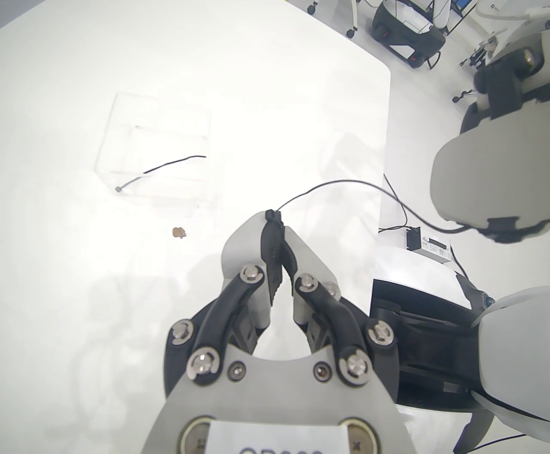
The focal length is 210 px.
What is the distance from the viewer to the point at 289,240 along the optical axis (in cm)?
11.6

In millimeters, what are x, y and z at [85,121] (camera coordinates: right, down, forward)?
(-215, -115, 212)

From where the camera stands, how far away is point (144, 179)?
215 millimetres

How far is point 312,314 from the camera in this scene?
0.08 meters

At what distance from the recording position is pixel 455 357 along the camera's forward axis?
23.39 inches

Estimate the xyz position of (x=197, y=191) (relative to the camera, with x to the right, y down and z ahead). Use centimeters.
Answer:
(-9.3, -4.0, 23.1)

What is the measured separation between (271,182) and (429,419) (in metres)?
0.80

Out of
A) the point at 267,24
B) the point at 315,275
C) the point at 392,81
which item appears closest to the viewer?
the point at 315,275

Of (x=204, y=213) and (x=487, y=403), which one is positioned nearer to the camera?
(x=204, y=213)

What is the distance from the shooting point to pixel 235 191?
24.7 cm

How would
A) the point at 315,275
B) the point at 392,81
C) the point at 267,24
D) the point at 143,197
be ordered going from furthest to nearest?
the point at 392,81 > the point at 267,24 > the point at 143,197 > the point at 315,275

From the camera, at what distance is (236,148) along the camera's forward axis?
0.871ft

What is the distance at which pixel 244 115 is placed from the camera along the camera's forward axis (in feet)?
0.94

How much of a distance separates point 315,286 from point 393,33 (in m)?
2.53

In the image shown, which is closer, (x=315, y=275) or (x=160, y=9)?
(x=315, y=275)

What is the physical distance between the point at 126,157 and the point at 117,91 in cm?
9.6

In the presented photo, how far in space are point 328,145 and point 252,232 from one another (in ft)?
0.86

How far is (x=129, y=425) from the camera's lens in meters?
0.15

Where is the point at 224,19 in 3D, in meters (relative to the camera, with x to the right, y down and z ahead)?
(-0.099, -0.361, 0.337)

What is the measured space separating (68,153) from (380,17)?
8.257ft

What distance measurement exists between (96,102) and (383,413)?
353 millimetres

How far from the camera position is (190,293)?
0.647ft

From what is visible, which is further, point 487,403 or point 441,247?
point 441,247
